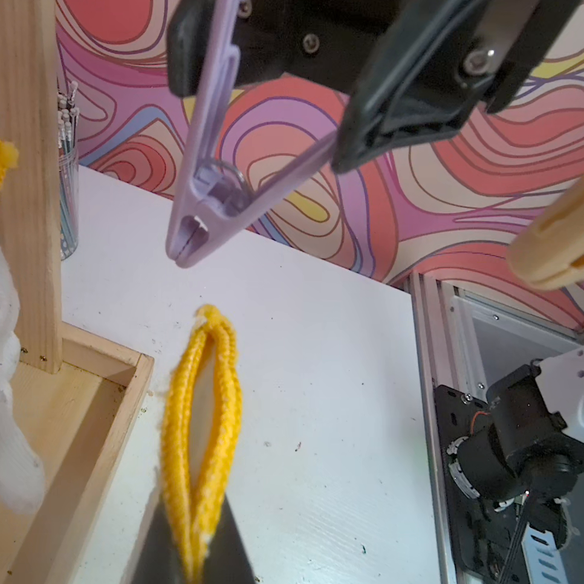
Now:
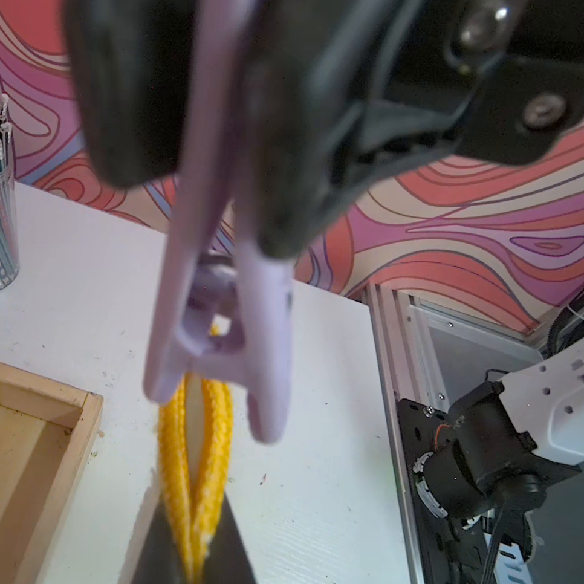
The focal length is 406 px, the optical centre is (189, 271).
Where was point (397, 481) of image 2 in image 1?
[430, 461]
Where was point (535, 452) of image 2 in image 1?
[566, 432]
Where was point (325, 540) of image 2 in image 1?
[355, 507]
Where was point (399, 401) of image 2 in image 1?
[437, 387]
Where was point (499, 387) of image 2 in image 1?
[536, 370]
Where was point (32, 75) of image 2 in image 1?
[93, 64]
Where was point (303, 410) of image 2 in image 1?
[340, 388]
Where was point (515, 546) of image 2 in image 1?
[549, 534]
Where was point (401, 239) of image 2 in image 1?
[448, 229]
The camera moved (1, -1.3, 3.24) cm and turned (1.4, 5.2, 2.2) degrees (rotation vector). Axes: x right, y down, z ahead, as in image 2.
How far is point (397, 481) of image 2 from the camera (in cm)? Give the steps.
Same point in image 1: (430, 461)
Lens distortion: small, but non-square pixels can throw off triangulation
Estimated depth ≈ 44.8 cm
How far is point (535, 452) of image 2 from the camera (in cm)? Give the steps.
Same point in image 1: (566, 432)
Lens distortion: small, but non-square pixels can throw off triangulation
Estimated depth ≈ 33.0 cm
